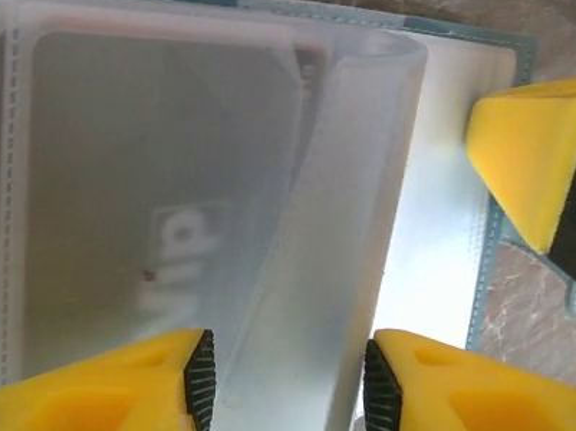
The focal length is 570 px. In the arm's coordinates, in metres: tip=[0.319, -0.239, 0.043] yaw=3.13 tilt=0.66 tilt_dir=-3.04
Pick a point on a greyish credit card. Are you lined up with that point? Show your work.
Greyish credit card: pixel (145, 187)
Going straight down, the gripper lands at: (193, 265)
Offset right in the picture ≈ -0.007 m
Offset up in the picture ≈ 0.020 m
Picture right, in the arm's axes = (cos(yaw), sin(yaw)) = (cos(3.13), sin(3.13)) = (-1.000, 0.012)
Picture up, in the arm's axes = (-sin(yaw), cos(yaw)) = (-0.012, -1.000)
Move = offset right * picture right + offset up * picture up = -0.007 * (-1.000, 0.012) + 0.020 * (-0.012, -1.000) = (0.007, -0.020) m
Goal = tip + move = (0.319, -0.239) + (0.007, -0.020) = (0.326, -0.259) m
Distance to move = sqrt(0.007^2 + (-0.020)^2) = 0.021 m
Lined up (within 0.02 m)? 0.021 >= 0.02, so no
